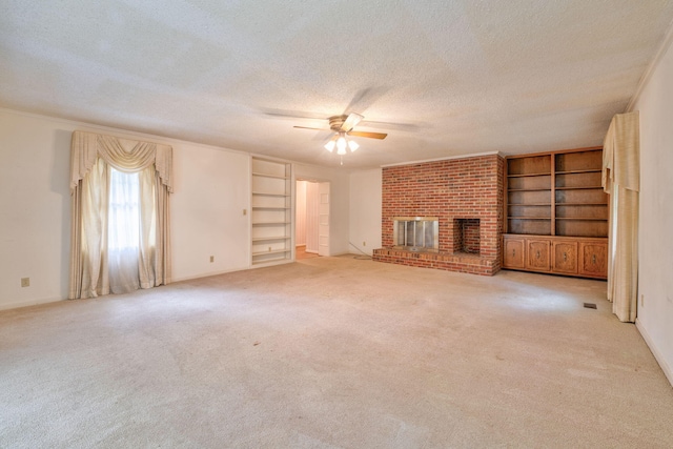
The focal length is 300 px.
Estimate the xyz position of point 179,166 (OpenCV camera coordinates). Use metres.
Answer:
(-2.55, -0.94, 4.95)

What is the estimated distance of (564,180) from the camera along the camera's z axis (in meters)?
5.66

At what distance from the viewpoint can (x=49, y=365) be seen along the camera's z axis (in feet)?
7.31

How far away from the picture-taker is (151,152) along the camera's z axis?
4492mm

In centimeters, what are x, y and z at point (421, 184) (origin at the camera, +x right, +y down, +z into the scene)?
(186, -88, 668)

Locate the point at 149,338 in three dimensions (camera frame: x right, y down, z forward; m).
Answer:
(-1.67, 1.01, 2.72)

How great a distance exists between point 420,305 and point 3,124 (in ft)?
17.2

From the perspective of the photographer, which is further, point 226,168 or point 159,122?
point 226,168

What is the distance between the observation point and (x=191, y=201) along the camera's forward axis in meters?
5.11

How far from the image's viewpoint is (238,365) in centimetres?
225

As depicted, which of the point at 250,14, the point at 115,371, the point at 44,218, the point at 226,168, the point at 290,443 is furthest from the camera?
the point at 226,168

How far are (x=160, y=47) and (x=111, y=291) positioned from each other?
3.50m

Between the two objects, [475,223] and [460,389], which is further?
[475,223]

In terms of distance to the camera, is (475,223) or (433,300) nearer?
(433,300)

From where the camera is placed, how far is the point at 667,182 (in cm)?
215

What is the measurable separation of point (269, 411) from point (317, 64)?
241cm

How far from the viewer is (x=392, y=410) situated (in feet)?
5.68

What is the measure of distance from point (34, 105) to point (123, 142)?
0.98 meters

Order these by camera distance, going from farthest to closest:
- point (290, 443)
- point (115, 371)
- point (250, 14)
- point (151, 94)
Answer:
point (151, 94), point (115, 371), point (250, 14), point (290, 443)

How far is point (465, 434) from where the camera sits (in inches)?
60.9

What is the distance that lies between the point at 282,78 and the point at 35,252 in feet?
12.2

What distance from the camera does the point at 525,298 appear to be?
4.00 metres

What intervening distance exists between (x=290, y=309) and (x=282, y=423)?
1893 mm
